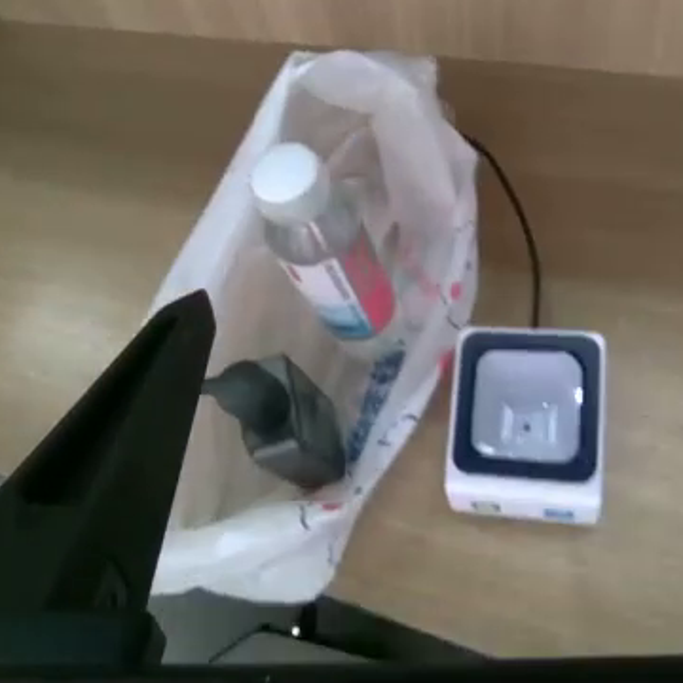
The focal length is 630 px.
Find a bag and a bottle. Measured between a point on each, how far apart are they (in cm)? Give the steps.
Bag: at (257, 534), depth ≈ 34.8 cm
Bottle: at (315, 234), depth ≈ 33.4 cm
Offset in the image plane ≈ 16.9 cm
Depth offset = 34.8 - 33.4 = 1.4 cm
Total distance = sqrt(offset in the image plane^2 + depth offset^2) = sqrt(16.9^2 + 1.4^2) = 17.0 cm
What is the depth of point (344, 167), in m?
0.485
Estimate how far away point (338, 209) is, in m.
0.339
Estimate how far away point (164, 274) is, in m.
0.554
